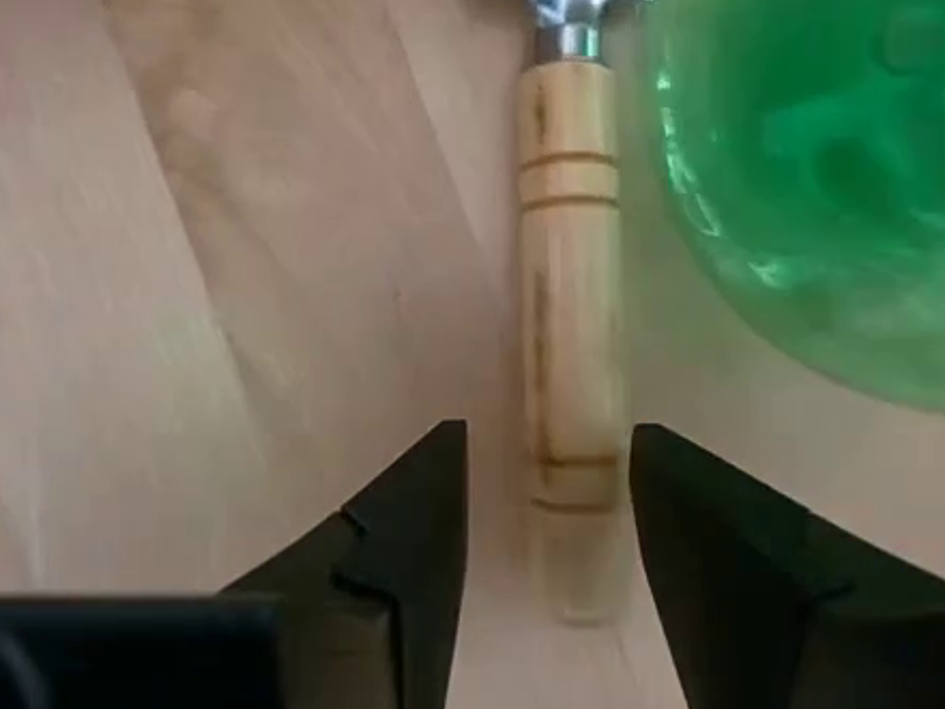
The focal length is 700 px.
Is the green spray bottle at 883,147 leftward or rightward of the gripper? right
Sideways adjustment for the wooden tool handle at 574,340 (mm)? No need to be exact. right: 3
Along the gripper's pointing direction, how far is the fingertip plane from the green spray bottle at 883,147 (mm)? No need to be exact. 33
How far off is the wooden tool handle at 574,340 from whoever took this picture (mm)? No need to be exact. 114
